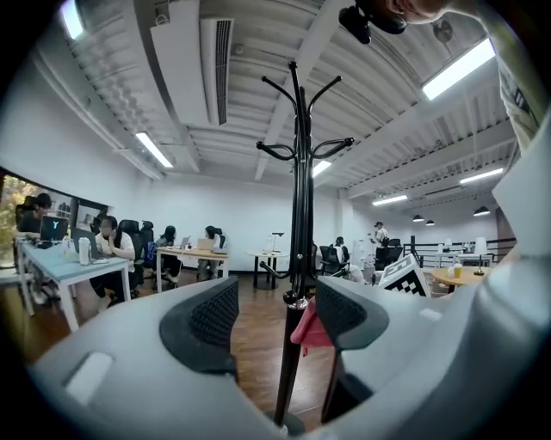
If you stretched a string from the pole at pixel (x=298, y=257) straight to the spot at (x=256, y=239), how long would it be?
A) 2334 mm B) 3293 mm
B)
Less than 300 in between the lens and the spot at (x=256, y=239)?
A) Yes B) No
A)
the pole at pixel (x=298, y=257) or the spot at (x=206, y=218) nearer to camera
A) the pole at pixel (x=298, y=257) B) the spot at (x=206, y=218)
A)
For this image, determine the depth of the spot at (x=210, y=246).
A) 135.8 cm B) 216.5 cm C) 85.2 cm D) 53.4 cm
B)
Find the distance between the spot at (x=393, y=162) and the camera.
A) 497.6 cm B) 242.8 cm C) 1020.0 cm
B)
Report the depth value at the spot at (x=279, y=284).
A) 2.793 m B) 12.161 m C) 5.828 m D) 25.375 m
A)
